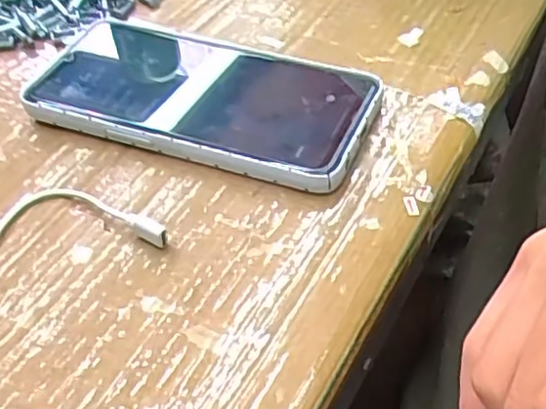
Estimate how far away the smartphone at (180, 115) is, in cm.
31.3
